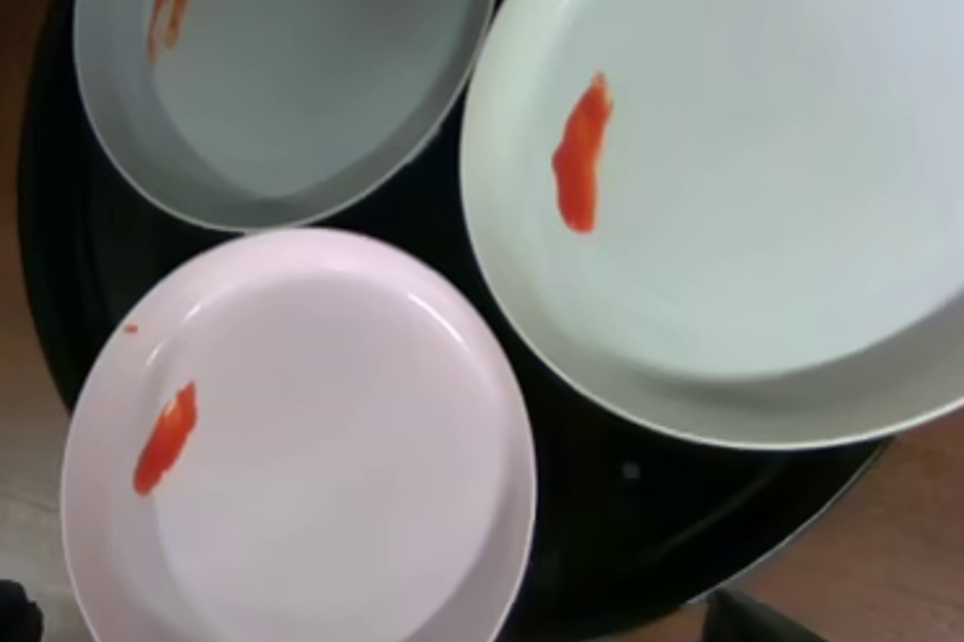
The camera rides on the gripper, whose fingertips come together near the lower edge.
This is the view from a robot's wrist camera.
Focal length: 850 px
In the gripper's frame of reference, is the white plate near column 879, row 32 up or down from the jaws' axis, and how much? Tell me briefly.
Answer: Just 4.5cm up.
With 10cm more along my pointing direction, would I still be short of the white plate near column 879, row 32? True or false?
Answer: True.
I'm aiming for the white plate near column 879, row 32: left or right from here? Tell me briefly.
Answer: From what I can see, right.
